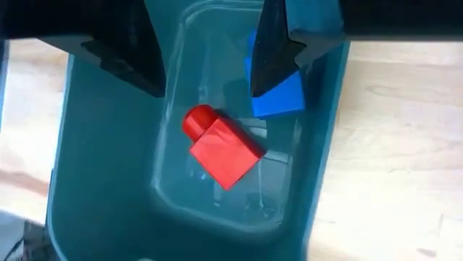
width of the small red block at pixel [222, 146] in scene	3.8 centimetres
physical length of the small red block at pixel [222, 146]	5.7 centimetres
